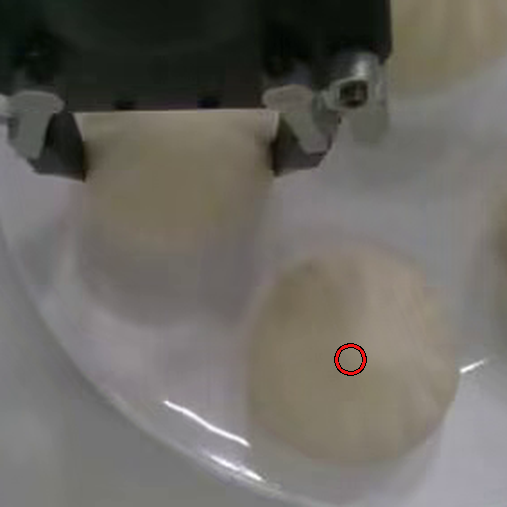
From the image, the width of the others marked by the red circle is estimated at 0.076 m.
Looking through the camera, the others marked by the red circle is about 0.217 m away.
